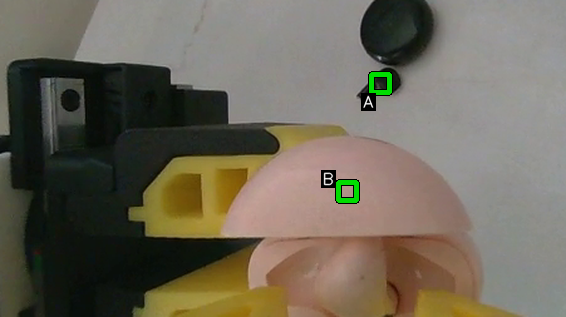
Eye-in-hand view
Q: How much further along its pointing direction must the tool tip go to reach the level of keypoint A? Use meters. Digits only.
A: 0.232
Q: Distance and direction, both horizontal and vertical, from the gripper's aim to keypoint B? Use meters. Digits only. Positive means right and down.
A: -0.001, -0.023
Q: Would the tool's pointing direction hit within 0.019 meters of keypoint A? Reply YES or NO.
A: NO
